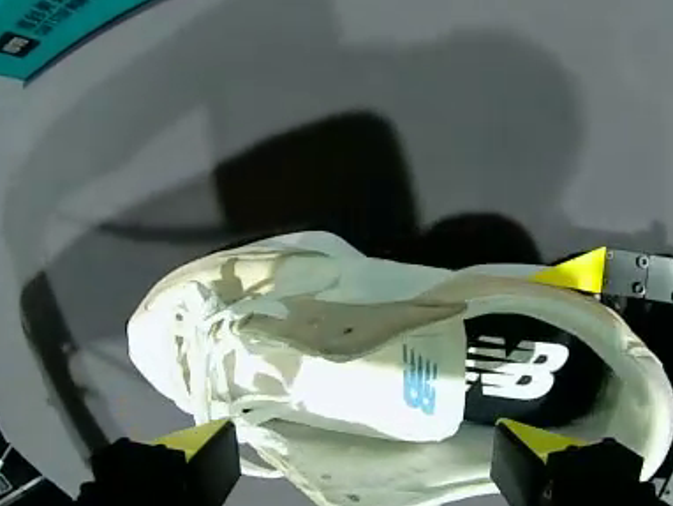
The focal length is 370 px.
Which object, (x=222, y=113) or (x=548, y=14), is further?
(x=222, y=113)

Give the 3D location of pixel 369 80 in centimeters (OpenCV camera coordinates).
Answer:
(1.7, -10.6, 21.0)

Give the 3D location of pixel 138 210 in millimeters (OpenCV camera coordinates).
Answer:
(-161, -37, 272)

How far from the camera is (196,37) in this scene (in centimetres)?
24.9

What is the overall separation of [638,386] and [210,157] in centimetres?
27.1

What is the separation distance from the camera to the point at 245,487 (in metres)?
0.257

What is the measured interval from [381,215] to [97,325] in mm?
283

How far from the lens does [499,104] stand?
18.7 cm

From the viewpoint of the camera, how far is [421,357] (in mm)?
134

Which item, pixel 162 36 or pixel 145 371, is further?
pixel 162 36

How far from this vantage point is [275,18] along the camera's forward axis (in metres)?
0.228

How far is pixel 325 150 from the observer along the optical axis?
0.221m

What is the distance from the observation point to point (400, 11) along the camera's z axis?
0.660ft

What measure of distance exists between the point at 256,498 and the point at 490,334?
0.779ft

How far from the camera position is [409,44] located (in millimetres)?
201

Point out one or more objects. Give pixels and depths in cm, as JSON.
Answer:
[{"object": "dark insole", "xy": [511, 374], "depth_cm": 14.9}]

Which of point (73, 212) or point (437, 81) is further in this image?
point (73, 212)

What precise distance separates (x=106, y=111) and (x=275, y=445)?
1.059ft
